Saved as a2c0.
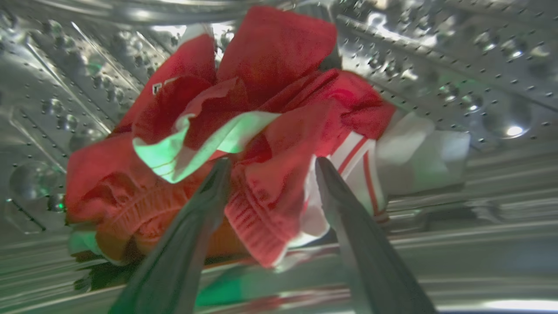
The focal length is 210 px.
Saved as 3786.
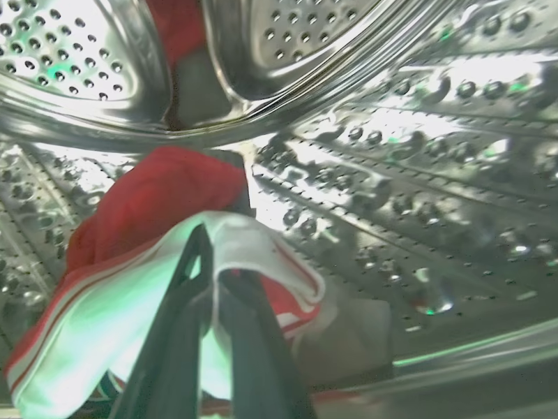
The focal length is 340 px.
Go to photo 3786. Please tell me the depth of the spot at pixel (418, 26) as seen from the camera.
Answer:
Maybe 11.8 inches.
